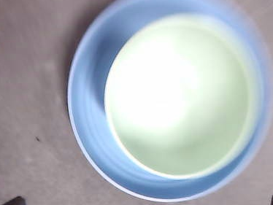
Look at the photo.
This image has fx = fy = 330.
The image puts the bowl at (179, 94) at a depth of 14 in.
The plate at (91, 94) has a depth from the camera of 13 in.
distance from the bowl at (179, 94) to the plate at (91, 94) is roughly 4 in
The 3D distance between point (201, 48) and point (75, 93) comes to 5 in.
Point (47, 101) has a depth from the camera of 13 in.
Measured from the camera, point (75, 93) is 12 in away.
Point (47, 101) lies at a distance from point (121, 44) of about 4 in.
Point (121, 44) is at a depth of 13 in.
